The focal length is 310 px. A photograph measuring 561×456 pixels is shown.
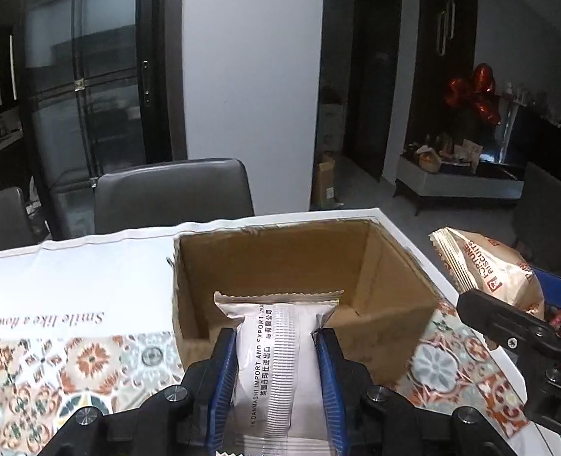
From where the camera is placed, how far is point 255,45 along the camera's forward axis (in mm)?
1118

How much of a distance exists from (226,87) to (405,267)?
1.153m

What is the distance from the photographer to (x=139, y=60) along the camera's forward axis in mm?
1096

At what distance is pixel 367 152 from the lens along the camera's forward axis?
3.023m

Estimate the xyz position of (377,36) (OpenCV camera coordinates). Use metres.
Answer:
(0.944, -1.915, 2.469)

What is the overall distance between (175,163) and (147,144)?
30.22 inches

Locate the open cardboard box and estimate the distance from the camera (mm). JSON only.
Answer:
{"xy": [379, 270], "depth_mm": 353}

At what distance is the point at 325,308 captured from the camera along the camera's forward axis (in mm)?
130

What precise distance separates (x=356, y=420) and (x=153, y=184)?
2.191 feet

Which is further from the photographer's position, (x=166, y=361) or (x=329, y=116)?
(x=329, y=116)

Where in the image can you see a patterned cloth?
(8,384)

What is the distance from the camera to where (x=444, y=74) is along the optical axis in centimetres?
202.4

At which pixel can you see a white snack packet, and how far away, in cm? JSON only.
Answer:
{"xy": [275, 364], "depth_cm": 9.7}

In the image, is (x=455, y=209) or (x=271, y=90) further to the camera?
(x=455, y=209)

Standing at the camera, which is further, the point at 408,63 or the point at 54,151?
the point at 408,63

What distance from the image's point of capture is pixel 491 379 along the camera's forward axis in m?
0.312

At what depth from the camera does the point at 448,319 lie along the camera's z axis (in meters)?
0.413

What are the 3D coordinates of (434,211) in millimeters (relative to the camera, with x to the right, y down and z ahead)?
(1321, -170, 2380)

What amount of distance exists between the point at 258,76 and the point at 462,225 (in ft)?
6.502

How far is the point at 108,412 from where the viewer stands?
0.265 metres
